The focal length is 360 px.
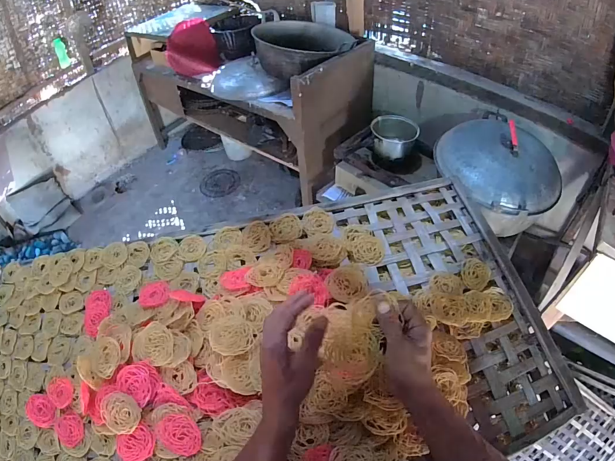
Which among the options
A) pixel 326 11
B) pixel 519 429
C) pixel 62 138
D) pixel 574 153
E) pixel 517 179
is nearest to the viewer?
pixel 519 429

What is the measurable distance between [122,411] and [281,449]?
0.28 meters

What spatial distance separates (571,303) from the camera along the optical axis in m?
0.81

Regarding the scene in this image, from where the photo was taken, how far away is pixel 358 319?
426 millimetres

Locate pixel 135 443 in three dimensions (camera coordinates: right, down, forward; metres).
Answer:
(-0.265, 0.332, 0.431)

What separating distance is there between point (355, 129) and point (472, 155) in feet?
2.24

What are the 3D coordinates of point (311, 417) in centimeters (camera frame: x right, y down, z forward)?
(0.1, 26.6, 45.9)

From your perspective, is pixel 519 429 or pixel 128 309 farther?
pixel 128 309

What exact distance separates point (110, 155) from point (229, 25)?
1191 millimetres

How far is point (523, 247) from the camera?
157.5 centimetres

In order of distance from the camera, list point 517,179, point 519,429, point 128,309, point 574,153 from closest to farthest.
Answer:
1. point 519,429
2. point 128,309
3. point 517,179
4. point 574,153

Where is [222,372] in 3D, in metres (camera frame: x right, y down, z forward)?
(-0.128, 0.212, 0.492)

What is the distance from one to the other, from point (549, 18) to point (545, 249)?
101.4cm

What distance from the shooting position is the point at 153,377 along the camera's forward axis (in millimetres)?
502

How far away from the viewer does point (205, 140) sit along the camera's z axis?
2.33 metres

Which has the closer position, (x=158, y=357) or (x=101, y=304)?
(x=158, y=357)

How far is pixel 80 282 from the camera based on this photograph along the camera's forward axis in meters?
0.65

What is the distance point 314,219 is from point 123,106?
1.81m

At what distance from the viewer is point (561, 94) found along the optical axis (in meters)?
1.07

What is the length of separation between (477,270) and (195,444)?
566mm

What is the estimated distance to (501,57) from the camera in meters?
1.18

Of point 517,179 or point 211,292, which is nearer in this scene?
point 211,292

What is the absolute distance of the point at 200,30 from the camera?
4.892 ft
